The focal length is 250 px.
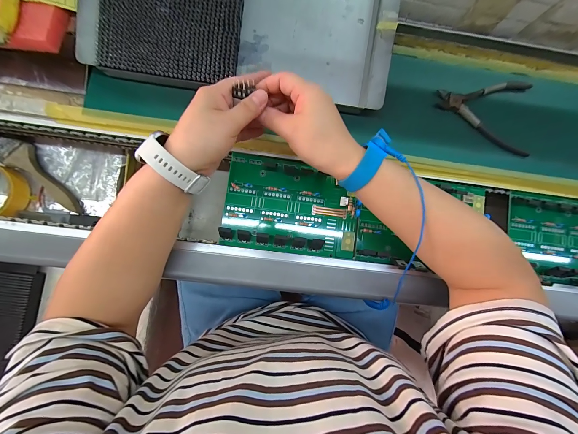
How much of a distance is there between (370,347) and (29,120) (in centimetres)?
49.4

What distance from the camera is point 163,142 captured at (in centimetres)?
23.7

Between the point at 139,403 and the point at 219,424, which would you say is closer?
the point at 219,424

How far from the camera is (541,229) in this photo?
364 millimetres

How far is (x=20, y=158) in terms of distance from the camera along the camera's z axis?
15.22 inches

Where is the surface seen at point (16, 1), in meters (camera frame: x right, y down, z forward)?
(-0.311, -0.246, 0.290)

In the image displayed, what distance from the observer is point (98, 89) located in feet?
1.069

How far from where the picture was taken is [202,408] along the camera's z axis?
0.202 meters

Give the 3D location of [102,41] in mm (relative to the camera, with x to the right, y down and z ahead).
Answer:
(-222, -210, 303)

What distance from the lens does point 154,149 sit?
8.88 inches

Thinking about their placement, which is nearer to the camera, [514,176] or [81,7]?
[81,7]

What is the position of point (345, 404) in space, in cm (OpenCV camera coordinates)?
(4.7, 15.4, 21.0)

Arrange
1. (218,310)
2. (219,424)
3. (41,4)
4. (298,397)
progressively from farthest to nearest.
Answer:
(218,310) > (41,4) > (298,397) > (219,424)

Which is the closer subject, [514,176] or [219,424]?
[219,424]

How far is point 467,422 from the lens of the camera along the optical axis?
189 mm

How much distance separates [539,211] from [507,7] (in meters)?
0.333

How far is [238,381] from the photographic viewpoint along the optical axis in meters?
0.223

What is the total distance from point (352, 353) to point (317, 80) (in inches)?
13.56

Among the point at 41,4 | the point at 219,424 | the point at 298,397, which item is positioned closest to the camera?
the point at 219,424

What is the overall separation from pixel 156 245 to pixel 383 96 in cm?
32.6

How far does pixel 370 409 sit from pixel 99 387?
0.226 meters

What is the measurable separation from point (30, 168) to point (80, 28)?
9.03 inches

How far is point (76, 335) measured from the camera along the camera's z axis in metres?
0.231
